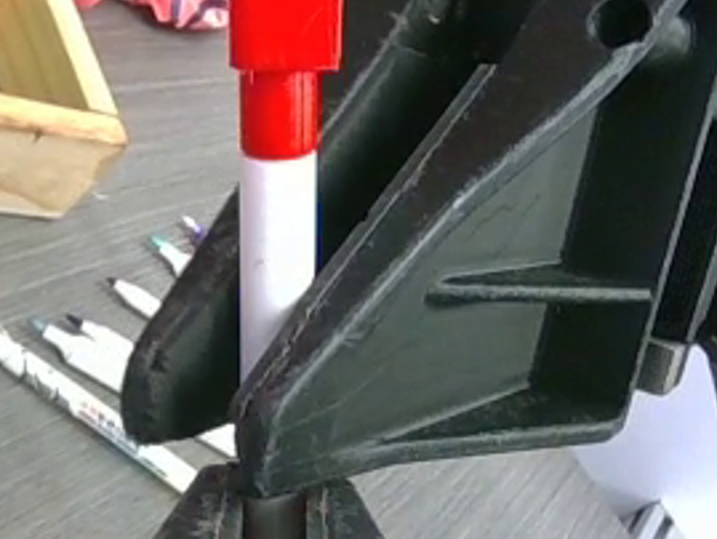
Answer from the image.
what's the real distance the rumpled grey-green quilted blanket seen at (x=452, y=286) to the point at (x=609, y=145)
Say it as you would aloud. not visible
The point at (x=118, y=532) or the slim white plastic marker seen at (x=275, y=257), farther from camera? the point at (x=118, y=532)
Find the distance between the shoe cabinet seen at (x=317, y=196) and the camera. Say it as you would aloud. not in the image
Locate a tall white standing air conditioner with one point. can't see any tall white standing air conditioner
